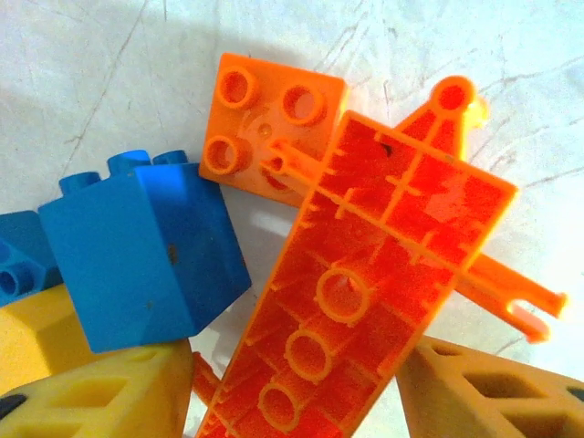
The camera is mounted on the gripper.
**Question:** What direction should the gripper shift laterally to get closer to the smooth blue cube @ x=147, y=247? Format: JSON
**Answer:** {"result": "left"}

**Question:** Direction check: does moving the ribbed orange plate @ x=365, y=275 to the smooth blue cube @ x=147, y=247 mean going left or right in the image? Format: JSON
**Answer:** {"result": "left"}

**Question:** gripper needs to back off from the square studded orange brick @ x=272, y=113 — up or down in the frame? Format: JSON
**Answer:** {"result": "down"}

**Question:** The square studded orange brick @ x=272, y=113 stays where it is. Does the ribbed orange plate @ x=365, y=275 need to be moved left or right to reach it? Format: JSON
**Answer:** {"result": "left"}

